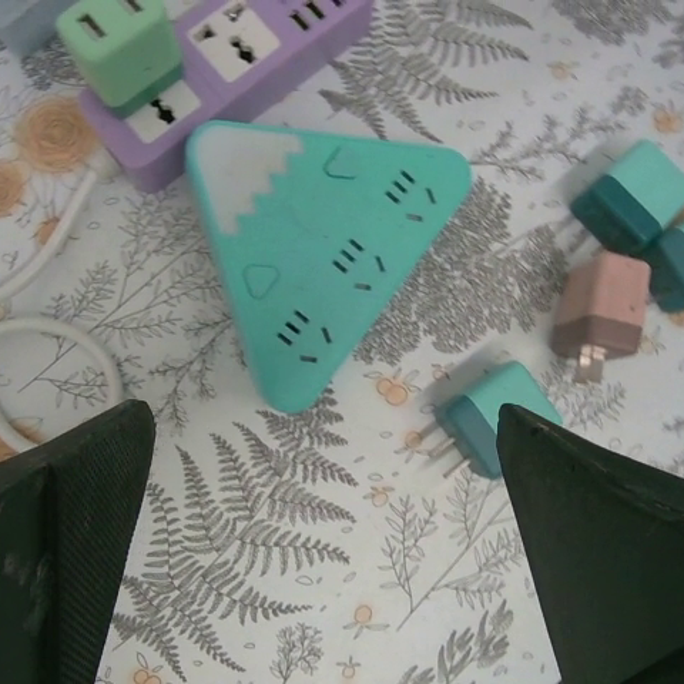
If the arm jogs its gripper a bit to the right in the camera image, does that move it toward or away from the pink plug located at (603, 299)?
Toward.
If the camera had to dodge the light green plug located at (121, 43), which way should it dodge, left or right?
Right.
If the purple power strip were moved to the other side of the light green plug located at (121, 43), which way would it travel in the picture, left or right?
Left.
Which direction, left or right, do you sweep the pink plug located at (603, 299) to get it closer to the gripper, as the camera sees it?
Left.
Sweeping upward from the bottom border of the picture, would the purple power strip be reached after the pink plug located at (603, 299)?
Yes.
